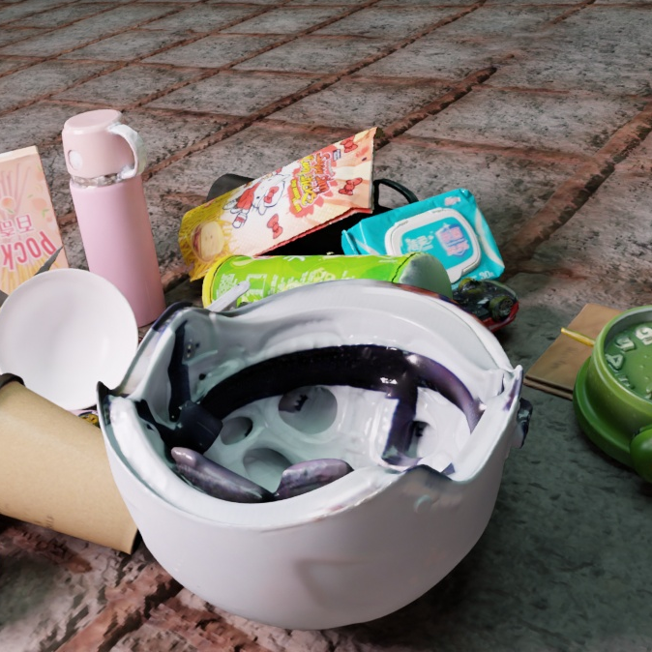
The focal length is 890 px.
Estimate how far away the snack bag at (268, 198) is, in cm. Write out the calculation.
Opposite edges: (179, 245), (373, 168)
Physical size across the view ~ 19.8 cm
Apparent size = sqrt((373 - 179)**2 + (245 - 168)**2) = 209 px
Distance = focal length * physical size / apparent size = 890 * 19.8 / 209 = 84.3 cm
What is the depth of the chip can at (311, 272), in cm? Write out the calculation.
Opposite edges: (202, 281), (447, 275)
Physical size across the view ~ 19.9 cm
Apparent size = sqrt((447 - 202)**2 + (281 - 275)**2) = 245 px
Distance = focal length * physical size / apparent size = 890 * 19.9 / 245 = 72.3 cm
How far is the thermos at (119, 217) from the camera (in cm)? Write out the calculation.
Opposite edges: (103, 109), (138, 326)
Physical size across the view ~ 20.2 cm
Apparent size = sqrt((138 - 103)**2 + (326 - 109)**2) = 220 px
Distance = focal length * physical size / apparent size = 890 * 20.2 / 220 = 81.7 cm
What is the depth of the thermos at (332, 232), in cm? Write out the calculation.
Opposite edges: (207, 194), (418, 200)
Physical size across the view ~ 21.6 cm
Apparent size = sqrt((418 - 207)**2 + (200 - 194)**2) = 211 px
Distance = focal length * physical size / apparent size = 890 * 21.6 / 211 = 91.1 cm
